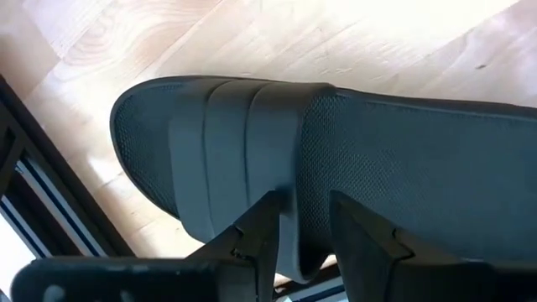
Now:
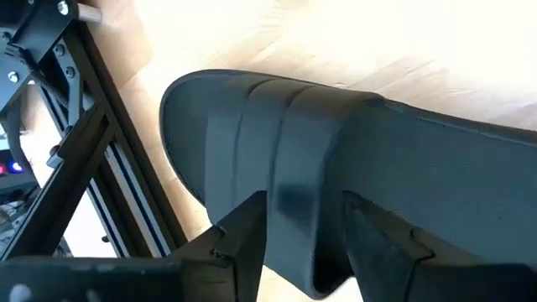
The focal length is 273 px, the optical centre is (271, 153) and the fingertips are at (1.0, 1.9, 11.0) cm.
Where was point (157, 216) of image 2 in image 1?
[88, 225]
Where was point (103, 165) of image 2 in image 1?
[15, 180]
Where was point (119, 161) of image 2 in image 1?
[35, 174]
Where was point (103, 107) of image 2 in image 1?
[5, 120]
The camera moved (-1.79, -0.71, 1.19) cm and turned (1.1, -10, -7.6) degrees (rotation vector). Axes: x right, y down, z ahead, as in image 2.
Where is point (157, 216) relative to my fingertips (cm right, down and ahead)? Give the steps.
Same point in image 1: (88, 225)
Lens distortion: small, but the shift is too small to rely on once the turn is undone
Depth ≈ 22.0 cm
Right of the camera = (x - centre x) * depth / focal length = (157 - 271) * 22.0 / 273 = -9.2 cm
Down from the camera = (y - centre y) * depth / focal length = (216 - 153) * 22.0 / 273 = 5.1 cm
Offset = (right, down, depth) - fingertips = (-9.2, 5.1, 22.0) - (1.0, 1.9, 11.0) = (-10.2, 3.2, 11.0) cm
Would closing now pinch that exact spot? no
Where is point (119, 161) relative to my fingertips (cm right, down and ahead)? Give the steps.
Same point in image 1: (35, 174)
Lens distortion: small, but the shift is too small to rely on once the turn is undone
Depth ≈ 21.6 cm
Right of the camera = (x - centre x) * depth / focal length = (119 - 271) * 21.6 / 273 = -12.0 cm
Down from the camera = (y - centre y) * depth / focal length = (161 - 153) * 21.6 / 273 = 0.6 cm
Offset = (right, down, depth) - fingertips = (-12.0, 0.6, 21.6) - (1.0, 1.9, 11.0) = (-13.0, -1.3, 10.6) cm
Would closing now pinch that exact spot? no
